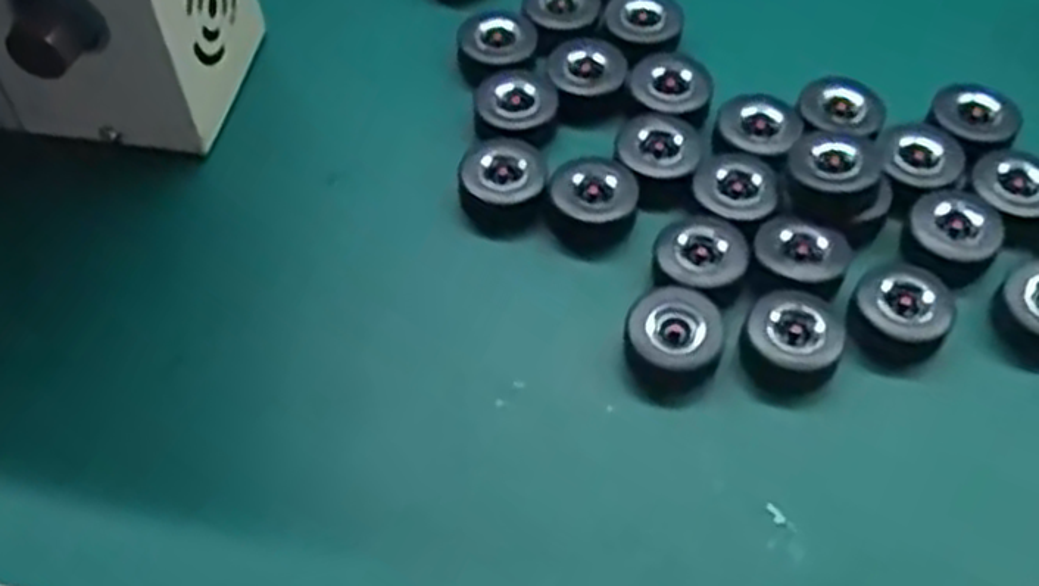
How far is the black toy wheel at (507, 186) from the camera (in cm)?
45.7
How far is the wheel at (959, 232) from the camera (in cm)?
43.9
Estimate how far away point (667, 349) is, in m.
0.399
